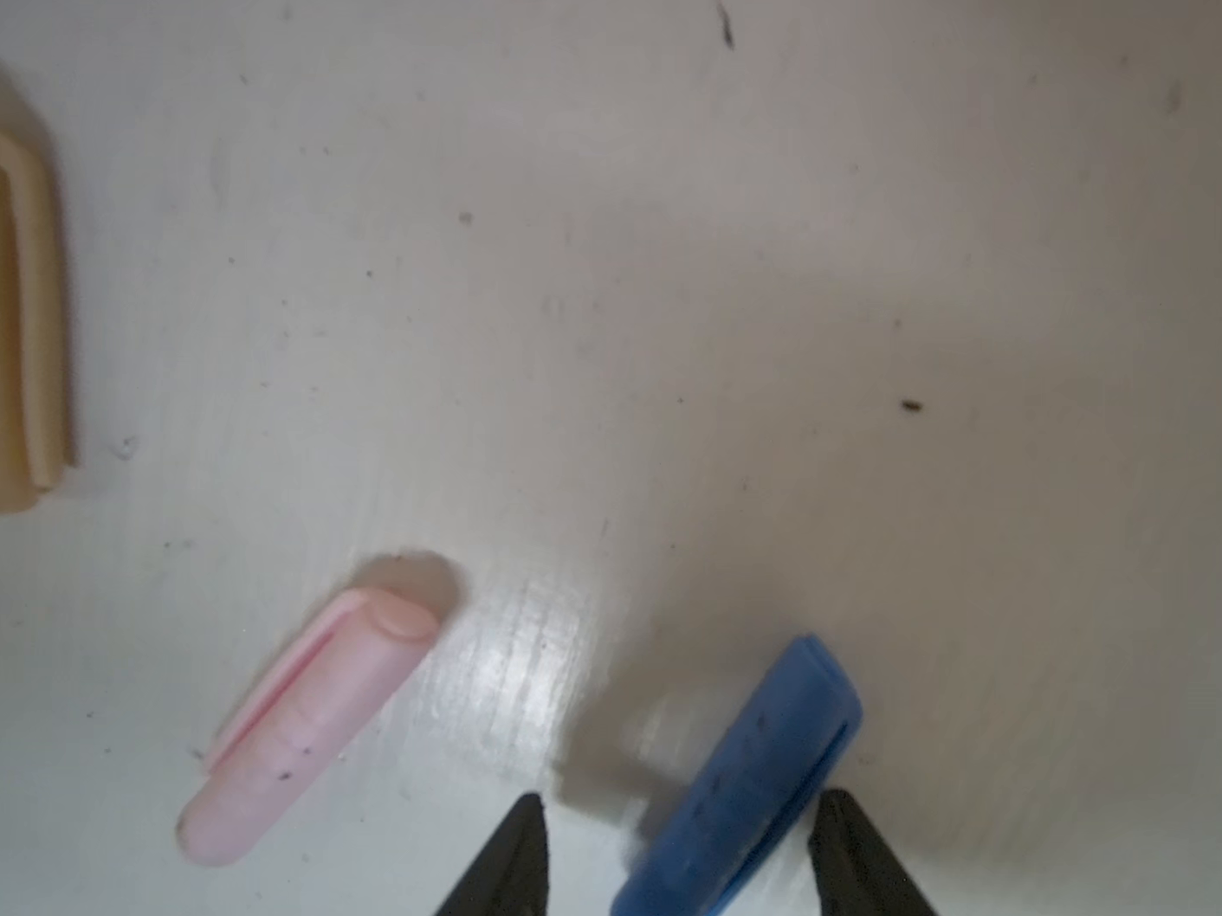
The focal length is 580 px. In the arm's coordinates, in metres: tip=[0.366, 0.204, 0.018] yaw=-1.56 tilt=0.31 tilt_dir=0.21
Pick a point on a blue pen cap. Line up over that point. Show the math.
Blue pen cap: pixel (731, 801)
Going straight down, the gripper lands at: (676, 826)
Gap right in the picture ≈ 0.009 m
Gap up in the picture ≈ 0.005 m
Picture right, in the arm's axes = (cos(yaw), sin(yaw)) = (cos(-1.56), sin(-1.56)) = (0.011, -1.000)
Picture up, in the arm's axes = (-sin(yaw), cos(yaw)) = (1.000, 0.011)
Move = gap right · picture right + gap up · picture up = 0.009 · (0.011, -1.000) + 0.005 · (1.000, 0.011) = (0.005, -0.009) m
Target = tip + move = (0.366, 0.204) + (0.005, -0.009) = (0.371, 0.195) m
Distance to move = √(0.005² + (-0.009)²) = 0.010 m
Already lined up (within 0.02 m)? 0.010 < 0.02, so yes
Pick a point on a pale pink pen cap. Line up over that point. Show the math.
Pale pink pen cap: pixel (308, 729)
Going straight down, the gripper lands at: (676, 826)
Gap right in the picture ≈ -0.060 m
Gap up in the picture ≈ 0.015 m
Picture right, in the arm's axes = (cos(yaw), sin(yaw)) = (cos(-1.56), sin(-1.56)) = (0.011, -1.000)
Picture up, in the arm's axes = (-sin(yaw), cos(yaw)) = (1.000, 0.011)
Move = gap right · picture right + gap up · picture up = -0.060 · (0.011, -1.000) + 0.015 · (1.000, 0.011) = (0.014, 0.060) m
Target = tip + move = (0.366, 0.204) + (0.014, 0.060) = (0.380, 0.264) m
Distance to move = √(0.014² + 0.060²) = 0.062 m
Already lined up (within 0.02 m)? 0.062 ≥ 0.02, so no
